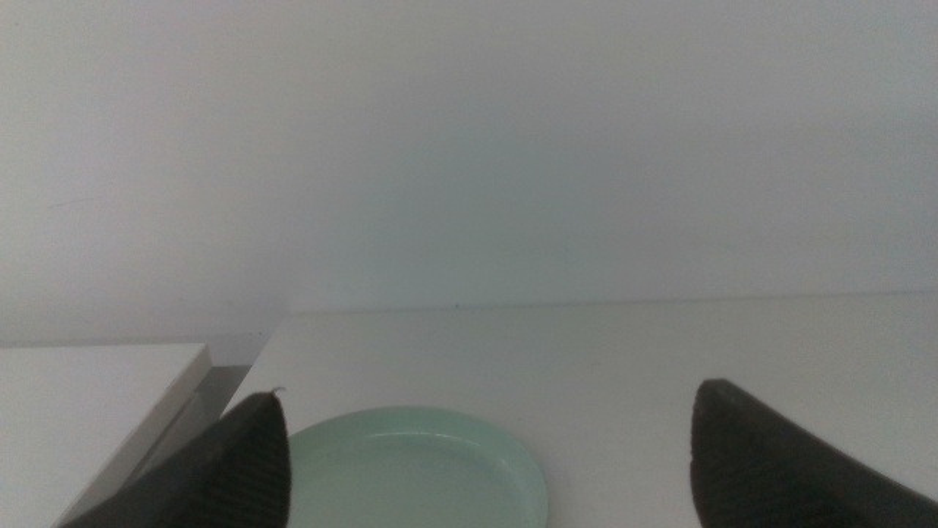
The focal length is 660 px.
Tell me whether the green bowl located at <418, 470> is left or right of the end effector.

Left

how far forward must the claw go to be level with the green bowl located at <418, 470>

0.245 meters

